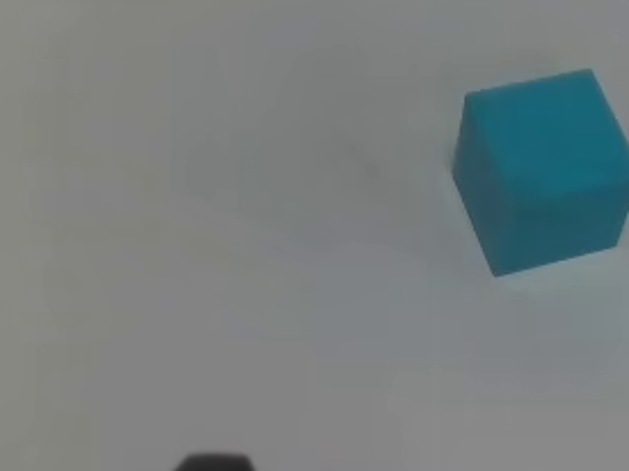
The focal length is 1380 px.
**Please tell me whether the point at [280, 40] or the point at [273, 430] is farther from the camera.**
point at [280, 40]

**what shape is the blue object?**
a cube

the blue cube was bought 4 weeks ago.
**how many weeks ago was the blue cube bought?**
it was bought 4 weeks ago.

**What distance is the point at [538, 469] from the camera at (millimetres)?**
367

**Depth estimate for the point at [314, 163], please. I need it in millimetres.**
424

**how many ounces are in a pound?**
there are 16 ounces in a pound.

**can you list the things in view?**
there's a blue cube, a plain grey surface and a dark thing at the bottom edge.

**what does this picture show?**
a blue cube sits on a plain grey surface, with a bit of something dark poking in at the bottom edge.

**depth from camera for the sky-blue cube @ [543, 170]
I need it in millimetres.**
373

